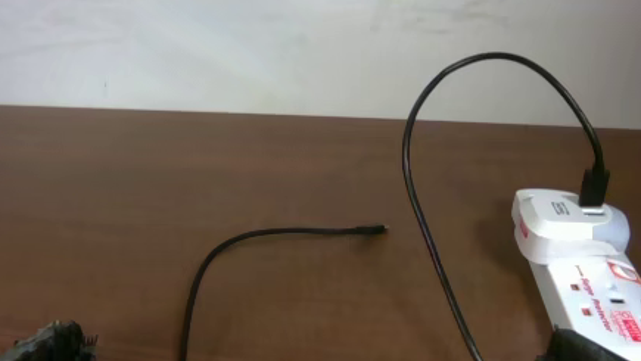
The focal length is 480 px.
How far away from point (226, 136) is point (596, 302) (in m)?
0.427

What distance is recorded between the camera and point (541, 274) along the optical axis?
0.355 m

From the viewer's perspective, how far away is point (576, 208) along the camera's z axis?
35.8cm

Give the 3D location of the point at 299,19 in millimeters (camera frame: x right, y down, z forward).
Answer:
(-25, -194, 576)

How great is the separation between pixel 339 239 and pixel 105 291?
18.9 cm

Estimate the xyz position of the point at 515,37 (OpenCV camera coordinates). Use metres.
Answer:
(0.232, -0.170, 0.566)

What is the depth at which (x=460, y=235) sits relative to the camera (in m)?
0.422

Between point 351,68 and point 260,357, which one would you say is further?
point 351,68

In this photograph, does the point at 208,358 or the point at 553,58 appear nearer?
the point at 208,358

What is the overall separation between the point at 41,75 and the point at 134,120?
0.468 ft

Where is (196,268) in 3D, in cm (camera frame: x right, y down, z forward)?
(-9.8, 7.0, 37.9)

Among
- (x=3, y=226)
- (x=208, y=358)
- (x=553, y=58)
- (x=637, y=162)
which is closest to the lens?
(x=208, y=358)

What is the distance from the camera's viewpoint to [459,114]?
0.623 metres

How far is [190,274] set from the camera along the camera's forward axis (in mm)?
372

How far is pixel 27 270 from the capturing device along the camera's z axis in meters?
0.375

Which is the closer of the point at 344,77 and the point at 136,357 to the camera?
the point at 136,357

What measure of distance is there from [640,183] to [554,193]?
194mm

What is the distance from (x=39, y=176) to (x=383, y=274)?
0.378m

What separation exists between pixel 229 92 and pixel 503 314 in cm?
43.7

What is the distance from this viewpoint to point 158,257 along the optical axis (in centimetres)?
39.1

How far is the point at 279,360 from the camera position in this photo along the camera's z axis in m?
0.304

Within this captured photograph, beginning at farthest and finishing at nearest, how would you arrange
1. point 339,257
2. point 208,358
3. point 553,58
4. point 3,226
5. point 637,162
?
point 553,58 > point 637,162 > point 3,226 > point 339,257 > point 208,358

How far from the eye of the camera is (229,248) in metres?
0.402
